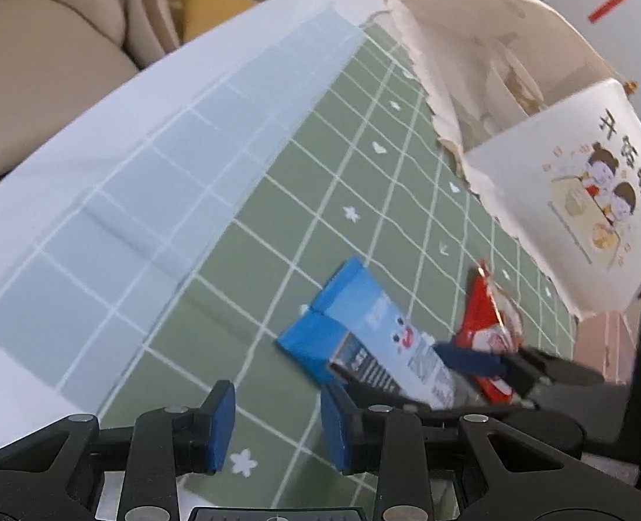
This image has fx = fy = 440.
Prompt: Tell me how far into the scene the red packet seen at column 487, row 319 sits, measured from the camera. Give it in inches.
Response: 13.9 inches

Prompt: So how far away from us is the pink box seen at column 607, row 337 in this picture (inches)?
Response: 18.1 inches

Prompt: Please determine whether the white domed food cover seen at column 566, row 173 is closer to the camera than the blue packet seen at column 355, row 331.
Response: no

Prompt: The white domed food cover seen at column 566, row 173 to pixel column 465, row 151, how far (inches)?
Response: 5.5 inches

Prompt: Of the two, pixel column 211, row 268 and pixel column 465, row 151, which is closest to the camera?
Response: pixel column 211, row 268

Prompt: what is distance of pixel column 385, row 289 to the camera
Give it in inches.
Response: 12.1 inches

Prompt: Give me the range from the camera to pixel column 514, row 153. Give it in inches.
Response: 18.7 inches

